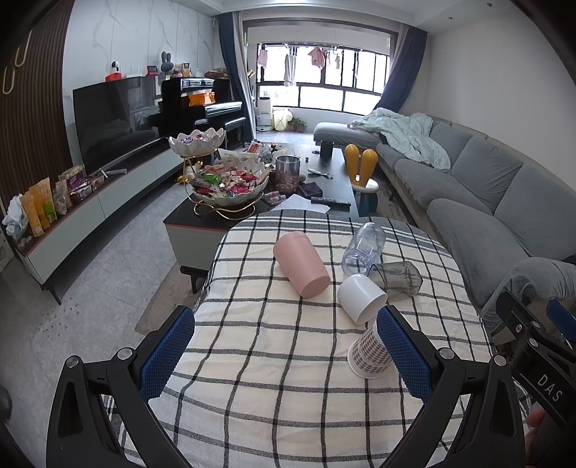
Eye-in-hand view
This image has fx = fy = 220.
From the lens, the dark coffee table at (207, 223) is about 0.7 meters away.
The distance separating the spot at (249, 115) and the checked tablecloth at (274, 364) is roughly 3.4 meters.
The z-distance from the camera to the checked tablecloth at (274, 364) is 0.3 meters.
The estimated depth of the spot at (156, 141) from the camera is 1.8 meters.
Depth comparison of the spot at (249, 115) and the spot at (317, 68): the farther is the spot at (317, 68).
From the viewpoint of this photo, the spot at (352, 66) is 3.3 meters away.
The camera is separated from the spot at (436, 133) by 1.8 meters.
